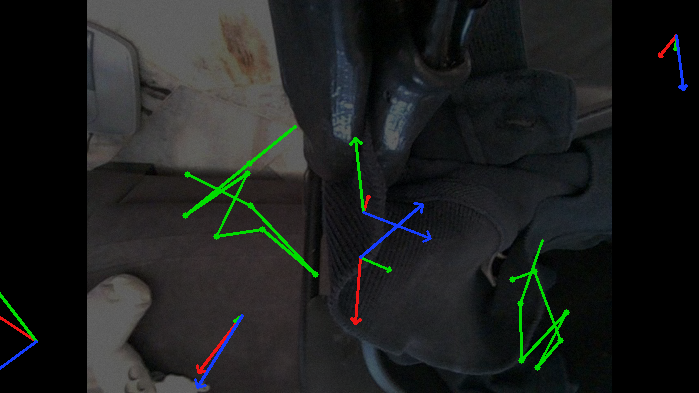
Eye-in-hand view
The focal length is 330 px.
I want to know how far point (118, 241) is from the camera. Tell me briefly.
It's about 558 mm away.
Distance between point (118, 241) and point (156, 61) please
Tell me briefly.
They're about 425 mm apart.
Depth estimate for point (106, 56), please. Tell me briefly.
Close to 657 mm.
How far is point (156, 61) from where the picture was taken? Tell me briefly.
It's 734 mm away.
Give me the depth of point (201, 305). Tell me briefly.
574 mm, roughly.
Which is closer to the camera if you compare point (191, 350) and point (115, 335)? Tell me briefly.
It's point (115, 335).
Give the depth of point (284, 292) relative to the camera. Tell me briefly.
Somewhere near 574 mm.
